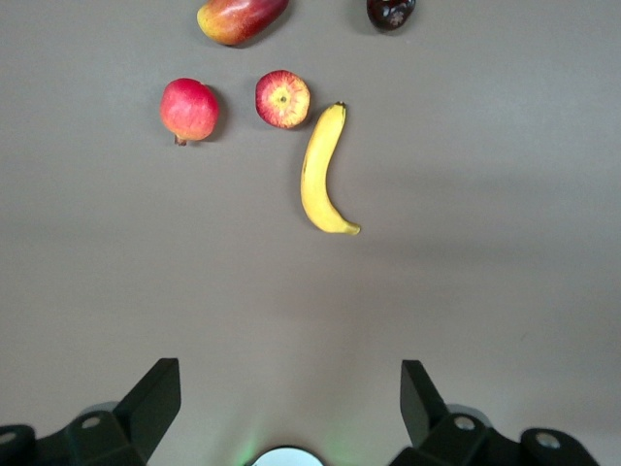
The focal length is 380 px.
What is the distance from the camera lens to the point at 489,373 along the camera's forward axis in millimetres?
651

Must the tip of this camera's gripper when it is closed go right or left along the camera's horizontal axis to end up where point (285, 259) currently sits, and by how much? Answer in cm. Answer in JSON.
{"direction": "left", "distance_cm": 3.4}

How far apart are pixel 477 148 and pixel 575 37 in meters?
0.186

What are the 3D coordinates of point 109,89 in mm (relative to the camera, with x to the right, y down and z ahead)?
(-294, -212, 537)

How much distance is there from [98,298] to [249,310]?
0.256m

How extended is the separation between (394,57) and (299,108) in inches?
6.28

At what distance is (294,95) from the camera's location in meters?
0.475

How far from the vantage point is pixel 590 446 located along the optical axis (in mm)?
689

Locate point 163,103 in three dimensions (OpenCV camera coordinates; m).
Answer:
(-0.192, -0.171, 0.478)

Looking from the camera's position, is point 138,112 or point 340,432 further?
point 340,432

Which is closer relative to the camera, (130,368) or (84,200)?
(84,200)

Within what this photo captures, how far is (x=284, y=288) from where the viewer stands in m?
0.616

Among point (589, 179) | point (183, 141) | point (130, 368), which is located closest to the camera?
point (183, 141)

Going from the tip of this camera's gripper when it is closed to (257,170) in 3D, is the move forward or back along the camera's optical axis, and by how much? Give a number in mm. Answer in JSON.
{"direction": "forward", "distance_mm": 401}

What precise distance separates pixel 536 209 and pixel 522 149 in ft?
0.309

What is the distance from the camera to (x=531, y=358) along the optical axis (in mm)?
641

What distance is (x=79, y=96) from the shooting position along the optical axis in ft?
1.771

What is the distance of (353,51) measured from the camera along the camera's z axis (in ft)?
1.698

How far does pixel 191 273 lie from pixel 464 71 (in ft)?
1.671

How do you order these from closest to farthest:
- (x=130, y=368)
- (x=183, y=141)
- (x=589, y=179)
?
(x=183, y=141)
(x=589, y=179)
(x=130, y=368)

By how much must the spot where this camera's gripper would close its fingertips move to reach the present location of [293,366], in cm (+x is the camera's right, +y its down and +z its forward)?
(-2.5, 16.3, 49.1)

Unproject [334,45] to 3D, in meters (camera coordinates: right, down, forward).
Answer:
(0.029, -0.265, 0.516)

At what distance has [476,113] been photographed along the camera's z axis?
1.756 feet

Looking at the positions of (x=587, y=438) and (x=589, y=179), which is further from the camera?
(x=587, y=438)

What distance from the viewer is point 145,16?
509mm

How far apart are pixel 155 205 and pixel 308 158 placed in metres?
0.251

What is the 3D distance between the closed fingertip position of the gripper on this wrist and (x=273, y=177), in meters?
0.434
